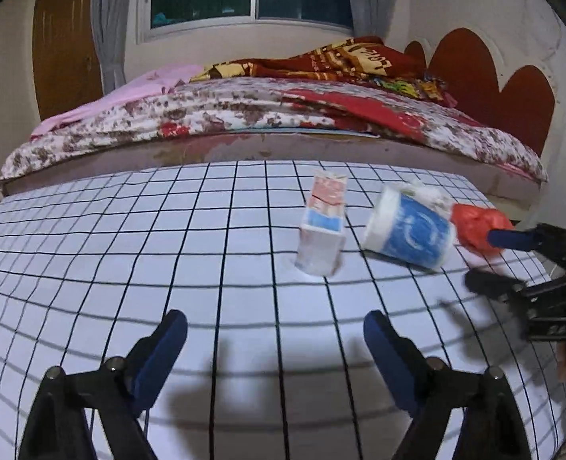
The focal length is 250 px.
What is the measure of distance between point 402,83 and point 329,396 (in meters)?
1.387

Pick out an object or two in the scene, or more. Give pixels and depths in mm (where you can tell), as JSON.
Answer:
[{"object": "white grid table", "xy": [121, 253], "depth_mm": 215}, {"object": "crumpled white tissue", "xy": [430, 198], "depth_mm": 270}, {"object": "bed", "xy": [272, 106], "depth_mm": 410}, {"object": "red headboard", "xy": [492, 82]}, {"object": "red plastic wad", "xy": [478, 228], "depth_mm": 227}]

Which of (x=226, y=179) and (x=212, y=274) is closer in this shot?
(x=212, y=274)

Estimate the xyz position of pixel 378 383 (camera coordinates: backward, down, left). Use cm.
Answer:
(-13.6, 10.5, -6.8)

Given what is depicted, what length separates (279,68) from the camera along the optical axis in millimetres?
1159

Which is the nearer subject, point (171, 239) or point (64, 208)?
point (171, 239)

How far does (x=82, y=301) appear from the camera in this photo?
0.538 ft

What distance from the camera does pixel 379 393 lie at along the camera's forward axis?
131 millimetres

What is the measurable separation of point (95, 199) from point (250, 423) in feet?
1.193

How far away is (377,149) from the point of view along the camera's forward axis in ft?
1.485

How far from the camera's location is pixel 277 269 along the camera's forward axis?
0.216m

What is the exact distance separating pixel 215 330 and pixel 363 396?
117 millimetres

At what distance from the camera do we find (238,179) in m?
0.341

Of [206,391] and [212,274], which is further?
[212,274]

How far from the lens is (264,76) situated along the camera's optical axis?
1.014m

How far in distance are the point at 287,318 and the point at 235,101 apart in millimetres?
391

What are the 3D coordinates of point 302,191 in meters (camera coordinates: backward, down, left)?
(-0.321, -0.051, -0.026)

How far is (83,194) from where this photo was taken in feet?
1.000
